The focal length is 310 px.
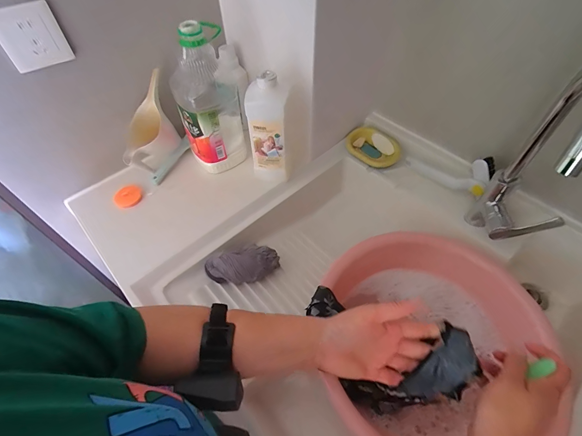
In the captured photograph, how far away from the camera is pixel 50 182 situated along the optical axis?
72.8 centimetres

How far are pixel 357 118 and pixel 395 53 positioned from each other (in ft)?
0.530

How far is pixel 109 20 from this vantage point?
1.871 feet

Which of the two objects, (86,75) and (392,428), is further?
(86,75)

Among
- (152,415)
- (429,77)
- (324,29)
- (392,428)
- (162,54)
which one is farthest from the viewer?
(429,77)

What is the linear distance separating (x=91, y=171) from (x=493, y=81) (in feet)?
2.995

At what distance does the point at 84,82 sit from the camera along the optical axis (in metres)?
0.579

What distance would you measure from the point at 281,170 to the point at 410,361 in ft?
1.433

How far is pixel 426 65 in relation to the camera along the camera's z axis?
2.138 ft

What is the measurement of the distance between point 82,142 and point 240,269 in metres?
0.478

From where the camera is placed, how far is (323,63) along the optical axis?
600 mm

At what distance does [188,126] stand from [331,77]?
0.313m

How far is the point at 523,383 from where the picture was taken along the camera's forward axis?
33.4cm

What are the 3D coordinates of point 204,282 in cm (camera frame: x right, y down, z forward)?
(-17.0, 12.7, 60.3)

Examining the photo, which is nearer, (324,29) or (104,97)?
(324,29)

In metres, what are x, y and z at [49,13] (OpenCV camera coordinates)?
(-0.400, -0.339, 0.511)

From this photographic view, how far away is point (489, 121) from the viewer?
0.639m

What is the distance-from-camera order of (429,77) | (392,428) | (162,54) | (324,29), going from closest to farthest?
(392,428)
(324,29)
(162,54)
(429,77)

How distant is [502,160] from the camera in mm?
616

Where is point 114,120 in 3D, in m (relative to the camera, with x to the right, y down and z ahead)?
(-0.386, -0.214, 0.676)

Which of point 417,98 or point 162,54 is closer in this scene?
point 162,54

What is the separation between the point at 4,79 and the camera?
53.3cm

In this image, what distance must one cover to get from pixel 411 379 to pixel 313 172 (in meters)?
0.484
